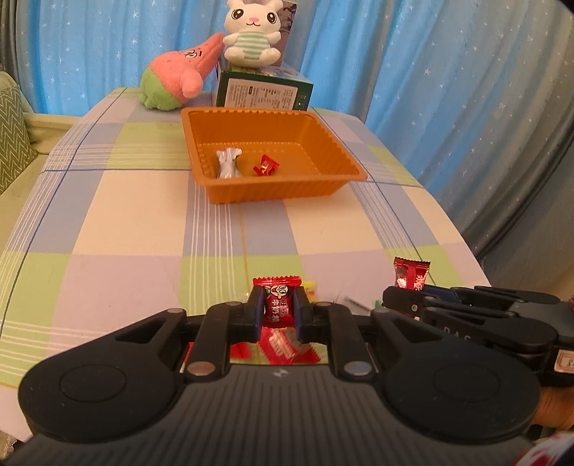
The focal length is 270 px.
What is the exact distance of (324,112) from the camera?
0.785 m

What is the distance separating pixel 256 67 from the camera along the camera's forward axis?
1.664ft

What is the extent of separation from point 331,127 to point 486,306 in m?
0.638

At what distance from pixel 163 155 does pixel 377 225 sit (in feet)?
1.283

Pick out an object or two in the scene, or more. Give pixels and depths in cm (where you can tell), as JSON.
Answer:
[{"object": "red milk candy", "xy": [277, 303], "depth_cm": 14.0}, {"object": "orange tray", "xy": [287, 188]}]

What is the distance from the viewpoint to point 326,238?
0.384 metres

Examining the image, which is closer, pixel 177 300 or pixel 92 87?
pixel 177 300

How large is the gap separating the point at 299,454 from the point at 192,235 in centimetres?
31.7

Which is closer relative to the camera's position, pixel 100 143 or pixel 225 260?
pixel 225 260

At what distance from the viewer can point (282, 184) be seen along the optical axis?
37.6 cm

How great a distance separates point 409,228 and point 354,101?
57.2 cm

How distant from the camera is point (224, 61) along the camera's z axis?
51.1 cm

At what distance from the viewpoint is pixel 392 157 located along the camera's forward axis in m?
0.663

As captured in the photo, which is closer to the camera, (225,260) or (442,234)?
(225,260)

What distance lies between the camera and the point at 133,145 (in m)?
0.426

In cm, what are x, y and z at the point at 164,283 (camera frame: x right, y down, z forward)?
(-12.8, 6.2, 27.1)

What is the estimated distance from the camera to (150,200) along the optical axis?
349 millimetres

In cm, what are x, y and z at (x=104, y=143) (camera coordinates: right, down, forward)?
(-33.2, -15.8, 41.0)
